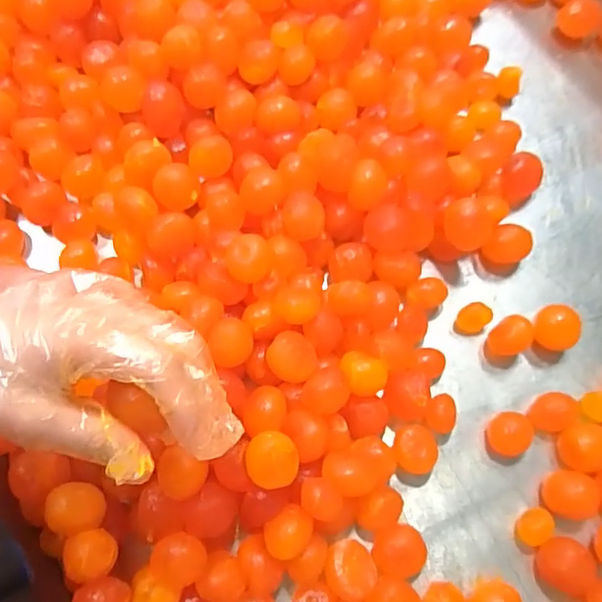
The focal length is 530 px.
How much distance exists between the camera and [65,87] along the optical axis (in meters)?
0.41

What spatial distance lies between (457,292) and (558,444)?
12.2 cm

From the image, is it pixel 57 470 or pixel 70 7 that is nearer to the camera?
pixel 57 470

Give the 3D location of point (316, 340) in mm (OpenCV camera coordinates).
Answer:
(10, 26, 342)

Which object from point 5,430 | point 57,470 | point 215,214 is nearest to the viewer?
point 5,430

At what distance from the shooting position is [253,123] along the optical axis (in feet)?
1.31

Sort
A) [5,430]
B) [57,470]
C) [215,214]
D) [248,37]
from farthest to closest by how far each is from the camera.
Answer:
[248,37]
[215,214]
[57,470]
[5,430]

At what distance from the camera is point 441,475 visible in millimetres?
355

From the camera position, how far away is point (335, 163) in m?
0.38

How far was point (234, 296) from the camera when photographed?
0.35m

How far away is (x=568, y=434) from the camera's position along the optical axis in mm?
354

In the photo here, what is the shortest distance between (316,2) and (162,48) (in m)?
0.13

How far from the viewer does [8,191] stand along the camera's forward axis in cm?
38.5

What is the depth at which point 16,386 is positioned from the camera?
8.12 inches

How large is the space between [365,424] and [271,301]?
0.10 m

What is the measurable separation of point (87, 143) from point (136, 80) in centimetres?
6.0

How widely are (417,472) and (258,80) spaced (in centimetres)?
30.7

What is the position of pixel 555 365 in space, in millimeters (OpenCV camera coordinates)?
(177, 46, 383)

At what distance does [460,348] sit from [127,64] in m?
0.32

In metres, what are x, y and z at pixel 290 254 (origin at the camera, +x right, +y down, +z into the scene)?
(-0.008, -0.030, 0.359)

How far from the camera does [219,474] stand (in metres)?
0.31

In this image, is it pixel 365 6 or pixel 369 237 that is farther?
pixel 365 6

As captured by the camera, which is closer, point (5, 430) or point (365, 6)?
point (5, 430)
